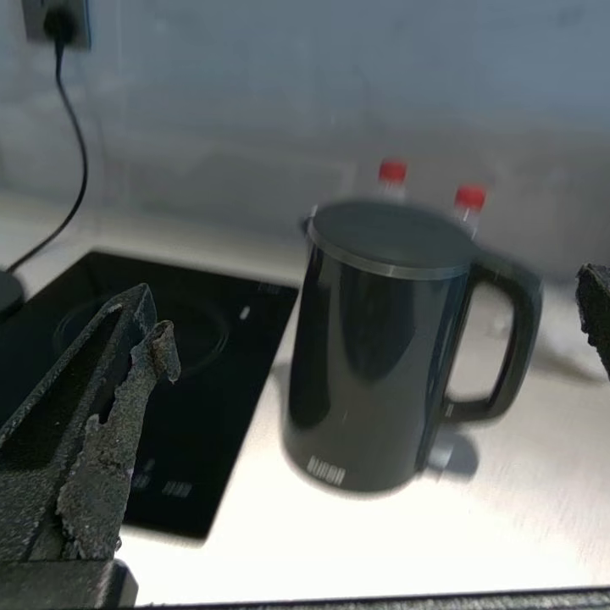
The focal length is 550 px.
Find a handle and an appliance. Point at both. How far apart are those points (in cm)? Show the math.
Handle: at (495, 272), depth: about 39.4 cm
Appliance: at (401, 265), depth: about 37.1 cm
Offset across the image: about 7.0 cm
Depth offset = 39.4 - 37.1 = 2.3 cm
Distance = sqrt(offset across the image^2 + depth offset^2) = sqrt(7.0^2 + 2.3^2) = 7.4 cm
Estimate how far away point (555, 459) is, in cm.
55.4
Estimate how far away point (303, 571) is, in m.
0.408
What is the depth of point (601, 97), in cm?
67.8
